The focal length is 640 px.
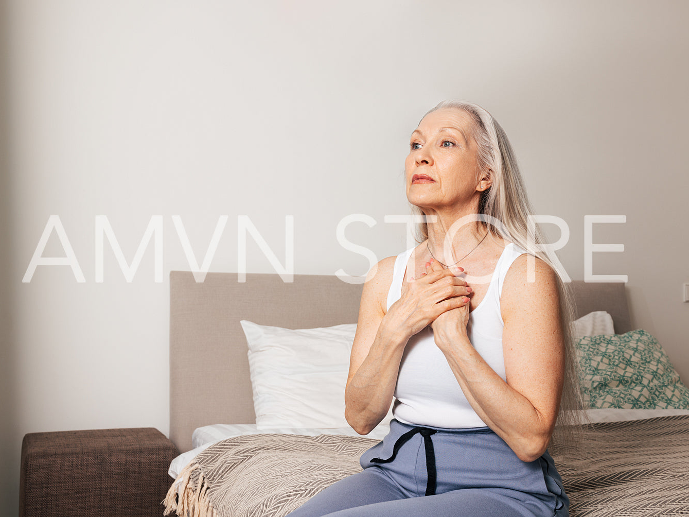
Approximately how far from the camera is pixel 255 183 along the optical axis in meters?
2.72

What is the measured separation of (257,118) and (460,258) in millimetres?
1619

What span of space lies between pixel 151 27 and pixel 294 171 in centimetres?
82

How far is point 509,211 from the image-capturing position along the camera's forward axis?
138 cm

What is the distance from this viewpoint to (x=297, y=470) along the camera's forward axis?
1550mm

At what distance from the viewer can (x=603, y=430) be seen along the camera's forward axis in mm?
2270

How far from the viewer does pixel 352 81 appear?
291cm

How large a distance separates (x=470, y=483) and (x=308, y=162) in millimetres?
1913

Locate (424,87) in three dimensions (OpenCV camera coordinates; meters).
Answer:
(0.38, -0.81, 3.02)

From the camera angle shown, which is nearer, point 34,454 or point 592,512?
point 592,512

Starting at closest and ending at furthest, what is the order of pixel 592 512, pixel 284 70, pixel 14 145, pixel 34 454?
pixel 592 512, pixel 34 454, pixel 14 145, pixel 284 70

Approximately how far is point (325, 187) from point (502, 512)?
1.96 metres

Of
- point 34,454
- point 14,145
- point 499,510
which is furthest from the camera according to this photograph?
point 14,145

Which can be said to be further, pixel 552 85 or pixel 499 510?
pixel 552 85

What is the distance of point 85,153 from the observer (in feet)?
8.10

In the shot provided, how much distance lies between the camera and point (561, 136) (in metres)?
3.30

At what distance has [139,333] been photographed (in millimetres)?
2525

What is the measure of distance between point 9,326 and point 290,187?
123cm

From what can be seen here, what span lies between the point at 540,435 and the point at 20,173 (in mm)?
2097

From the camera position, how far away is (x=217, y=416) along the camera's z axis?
8.03 feet

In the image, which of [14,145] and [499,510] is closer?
[499,510]

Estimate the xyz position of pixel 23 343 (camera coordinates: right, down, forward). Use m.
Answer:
(-1.19, 0.32, 2.36)

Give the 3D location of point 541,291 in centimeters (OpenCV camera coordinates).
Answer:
(36, 6, 119)
